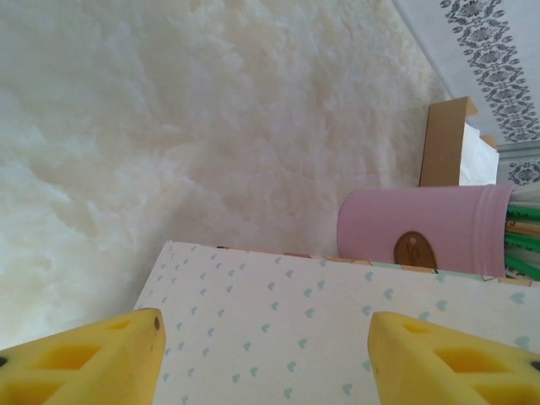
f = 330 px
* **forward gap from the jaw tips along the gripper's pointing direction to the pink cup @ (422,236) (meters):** 0.19
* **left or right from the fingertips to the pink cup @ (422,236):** right
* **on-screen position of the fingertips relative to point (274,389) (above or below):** above
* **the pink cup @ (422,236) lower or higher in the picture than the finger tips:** higher
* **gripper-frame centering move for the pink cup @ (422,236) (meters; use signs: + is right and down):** [0.14, 0.09]
